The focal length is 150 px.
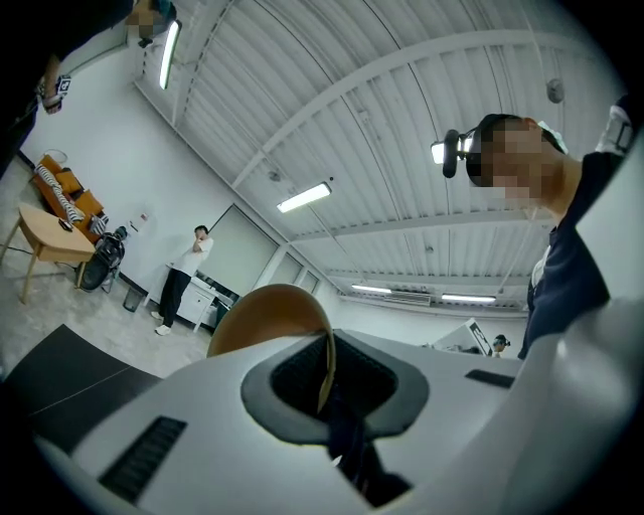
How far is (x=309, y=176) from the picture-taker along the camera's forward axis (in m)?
2.20

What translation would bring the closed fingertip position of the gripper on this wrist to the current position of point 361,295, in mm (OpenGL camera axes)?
(1279, -1294, -5046)

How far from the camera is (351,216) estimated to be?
2.60m

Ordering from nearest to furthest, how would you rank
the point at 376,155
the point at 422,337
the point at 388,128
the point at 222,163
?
the point at 388,128, the point at 376,155, the point at 222,163, the point at 422,337

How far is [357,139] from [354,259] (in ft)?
8.82

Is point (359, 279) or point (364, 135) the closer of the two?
point (364, 135)

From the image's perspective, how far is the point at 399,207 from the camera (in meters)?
2.04

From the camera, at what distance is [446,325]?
11.031 ft

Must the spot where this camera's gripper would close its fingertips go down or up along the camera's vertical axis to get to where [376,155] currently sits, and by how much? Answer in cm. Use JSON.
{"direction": "up", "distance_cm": 125.2}

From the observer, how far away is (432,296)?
3452 millimetres

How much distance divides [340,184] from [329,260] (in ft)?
8.07

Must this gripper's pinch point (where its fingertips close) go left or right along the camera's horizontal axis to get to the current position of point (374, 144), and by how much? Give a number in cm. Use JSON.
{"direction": "right", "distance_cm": 55.9}

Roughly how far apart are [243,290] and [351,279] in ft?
9.53

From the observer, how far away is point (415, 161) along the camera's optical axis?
1.42 metres

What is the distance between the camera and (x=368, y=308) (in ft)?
16.40

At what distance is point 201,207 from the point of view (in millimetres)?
2521

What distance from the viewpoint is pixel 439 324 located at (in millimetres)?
3491

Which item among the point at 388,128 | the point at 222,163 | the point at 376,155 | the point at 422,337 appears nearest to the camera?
the point at 388,128

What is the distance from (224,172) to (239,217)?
1.06 m

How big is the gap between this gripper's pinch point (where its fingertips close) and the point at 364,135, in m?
1.96

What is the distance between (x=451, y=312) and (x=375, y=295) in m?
2.30

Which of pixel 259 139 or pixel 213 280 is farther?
pixel 213 280

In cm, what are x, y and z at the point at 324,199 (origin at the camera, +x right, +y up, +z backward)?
(-0.7, 97.7, -250.2)

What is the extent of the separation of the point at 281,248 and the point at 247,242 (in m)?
0.92

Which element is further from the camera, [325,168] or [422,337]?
[422,337]

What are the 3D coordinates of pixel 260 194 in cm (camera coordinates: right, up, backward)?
(-139.8, 134.6, -301.1)

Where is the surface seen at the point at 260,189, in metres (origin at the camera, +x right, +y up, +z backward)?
(-1.343, 1.398, -2.872)
